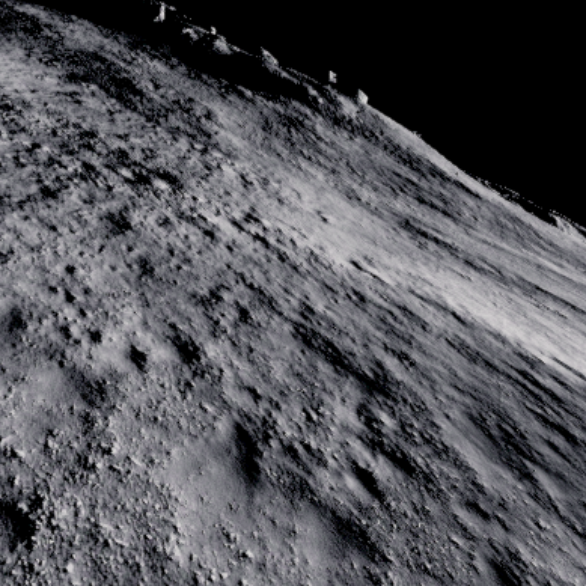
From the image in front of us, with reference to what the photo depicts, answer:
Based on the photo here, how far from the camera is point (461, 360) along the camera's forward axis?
13.6m

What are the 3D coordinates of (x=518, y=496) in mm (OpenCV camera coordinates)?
(4016, 3623, 8760)

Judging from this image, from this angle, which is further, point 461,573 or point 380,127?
point 380,127

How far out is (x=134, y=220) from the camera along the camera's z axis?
13.6 metres

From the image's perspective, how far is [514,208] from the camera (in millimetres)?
75847

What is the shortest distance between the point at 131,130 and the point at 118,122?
127 centimetres

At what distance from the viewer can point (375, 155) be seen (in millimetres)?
61173

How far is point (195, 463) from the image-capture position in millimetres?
6338

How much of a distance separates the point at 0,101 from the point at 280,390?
21.7m

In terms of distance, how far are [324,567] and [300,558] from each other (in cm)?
31

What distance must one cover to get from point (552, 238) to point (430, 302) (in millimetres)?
56241

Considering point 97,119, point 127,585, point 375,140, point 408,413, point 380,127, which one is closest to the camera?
point 127,585

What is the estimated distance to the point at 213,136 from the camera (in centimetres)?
3698

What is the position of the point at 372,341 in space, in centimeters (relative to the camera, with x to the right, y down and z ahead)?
(201, 122, 1230)

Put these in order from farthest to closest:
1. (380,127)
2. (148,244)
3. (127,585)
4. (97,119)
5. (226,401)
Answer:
(380,127), (97,119), (148,244), (226,401), (127,585)

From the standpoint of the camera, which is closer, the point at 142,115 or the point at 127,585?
the point at 127,585

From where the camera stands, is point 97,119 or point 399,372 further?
point 97,119

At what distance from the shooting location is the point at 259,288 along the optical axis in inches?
494

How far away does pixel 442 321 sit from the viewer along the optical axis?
16398 mm

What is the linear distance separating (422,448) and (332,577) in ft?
12.2

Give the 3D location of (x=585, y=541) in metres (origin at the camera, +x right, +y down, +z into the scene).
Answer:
(4.94, 4.21, 8.37)

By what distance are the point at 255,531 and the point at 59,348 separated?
13.0 feet

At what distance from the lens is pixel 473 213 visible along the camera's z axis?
56.7m
